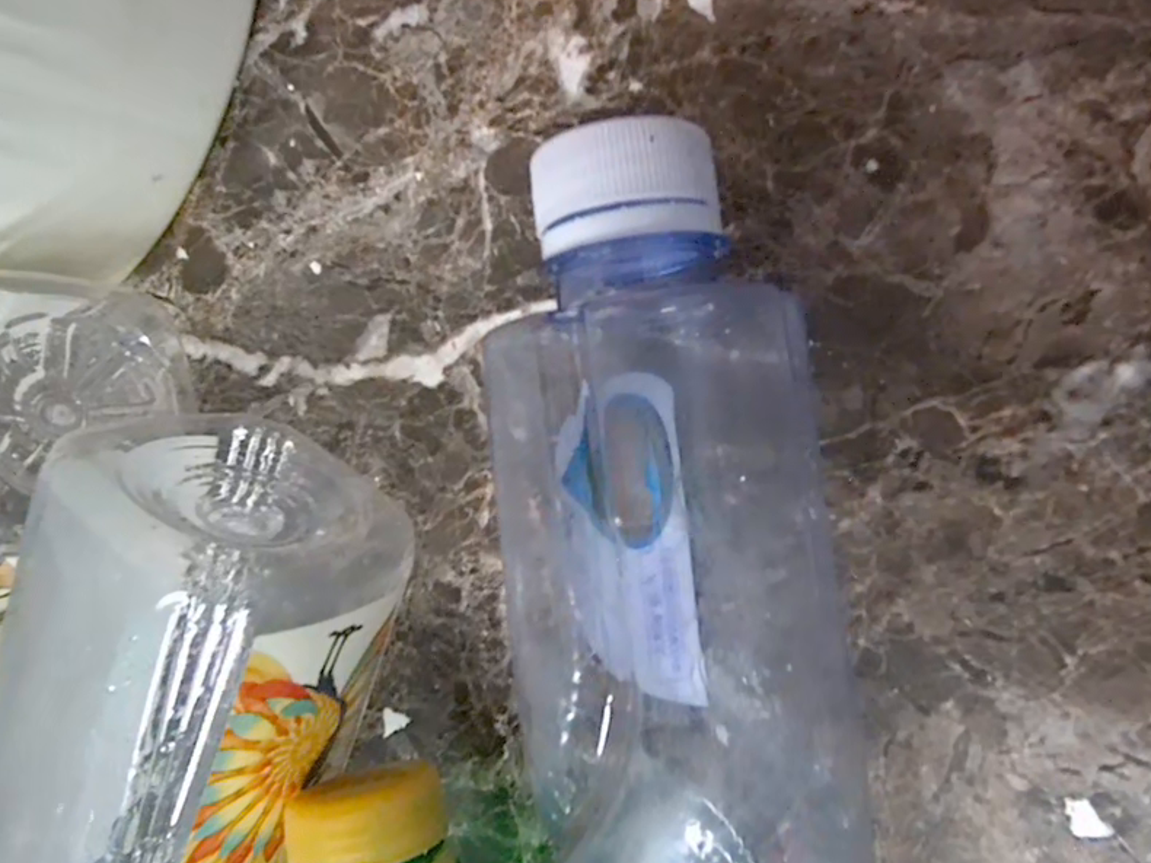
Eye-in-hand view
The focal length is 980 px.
Input: After releasing the yellow cap @ (366,822), which way in the camera image should the wrist move to get to the white cap @ (618,180), right or left?
[A] left
[B] right
Output: [B]
Input: From the camera's view, which side of the yellow cap @ (366,822) should I push, left or right, to slide it toward the white cap @ (618,180)?
[A] right
[B] left
Output: [B]
Input: Which of the white cap @ (618,180) or the yellow cap @ (366,822) survives longer if the picture is cropped upward from its bottom?
[A] the white cap
[B] the yellow cap
Output: [A]
